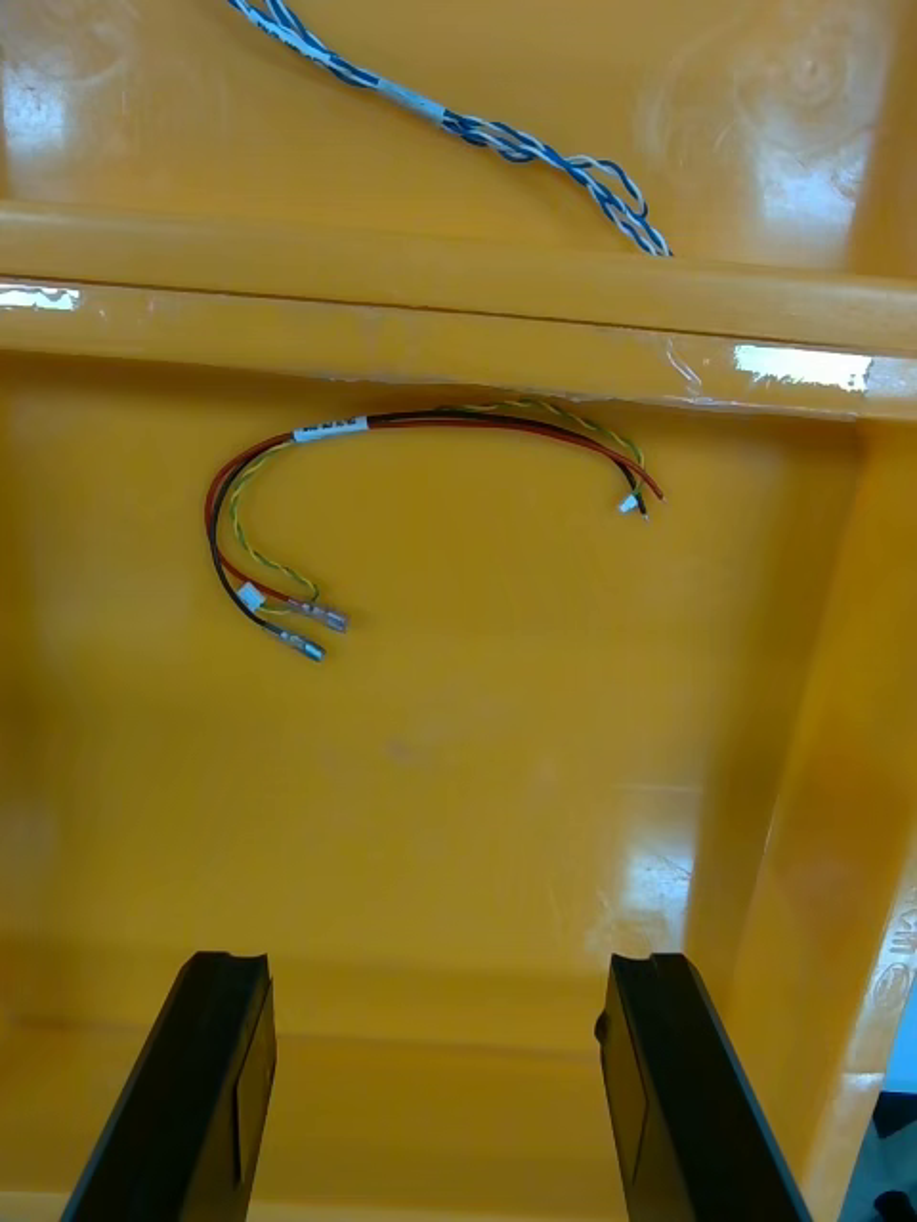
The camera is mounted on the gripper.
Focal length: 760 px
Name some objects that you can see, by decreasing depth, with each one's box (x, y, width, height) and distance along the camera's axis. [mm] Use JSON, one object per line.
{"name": "yellow plastic bin", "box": [0, 0, 917, 1222], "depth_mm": 273}
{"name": "red and black wire", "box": [204, 409, 459, 231], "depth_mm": 244}
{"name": "blue and white cable", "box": [229, 0, 442, 256], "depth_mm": 219}

